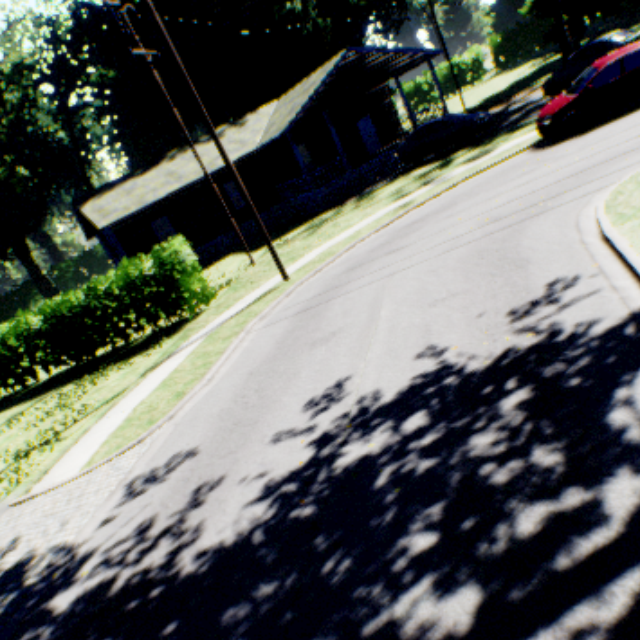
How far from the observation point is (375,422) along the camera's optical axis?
7.97m

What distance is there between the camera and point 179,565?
687 cm

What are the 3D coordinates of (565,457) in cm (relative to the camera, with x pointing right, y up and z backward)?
(245, -138, -558)

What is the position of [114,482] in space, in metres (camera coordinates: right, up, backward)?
(-3.77, -3.01, -10.32)

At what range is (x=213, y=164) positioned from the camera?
3527 centimetres

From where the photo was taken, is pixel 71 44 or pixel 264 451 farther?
pixel 71 44

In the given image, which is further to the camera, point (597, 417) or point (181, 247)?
point (181, 247)

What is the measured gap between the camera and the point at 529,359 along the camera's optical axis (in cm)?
769

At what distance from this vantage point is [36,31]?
42.2 m

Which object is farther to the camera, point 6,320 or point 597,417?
point 6,320

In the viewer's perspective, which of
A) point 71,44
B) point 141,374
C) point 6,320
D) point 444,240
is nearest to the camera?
point 444,240

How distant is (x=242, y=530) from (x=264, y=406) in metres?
3.64

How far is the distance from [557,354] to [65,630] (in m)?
7.11

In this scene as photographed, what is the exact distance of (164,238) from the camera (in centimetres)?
4459

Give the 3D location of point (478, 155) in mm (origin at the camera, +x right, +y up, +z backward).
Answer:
(6508, 6541, -24613)

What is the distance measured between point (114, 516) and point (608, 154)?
14.6 metres

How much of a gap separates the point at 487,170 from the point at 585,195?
861 cm

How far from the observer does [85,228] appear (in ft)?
137

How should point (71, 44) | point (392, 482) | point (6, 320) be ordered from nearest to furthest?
point (392, 482) → point (71, 44) → point (6, 320)

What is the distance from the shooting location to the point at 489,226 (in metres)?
14.5

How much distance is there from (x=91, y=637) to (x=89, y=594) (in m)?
0.96

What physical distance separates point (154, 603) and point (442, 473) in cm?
367

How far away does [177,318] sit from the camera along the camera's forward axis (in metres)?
23.5
